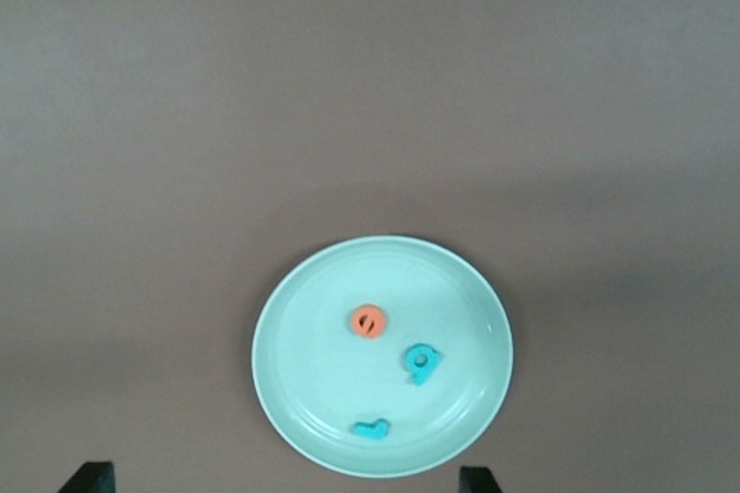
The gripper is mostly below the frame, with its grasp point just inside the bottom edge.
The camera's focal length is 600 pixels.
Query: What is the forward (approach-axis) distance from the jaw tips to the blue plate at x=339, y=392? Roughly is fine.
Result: 0.31 m along the approach axis.
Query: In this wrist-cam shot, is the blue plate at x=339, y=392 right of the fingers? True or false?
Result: true
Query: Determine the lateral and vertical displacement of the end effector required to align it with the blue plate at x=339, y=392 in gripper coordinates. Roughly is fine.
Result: You'd move 0.02 m to the right and 0.08 m down.
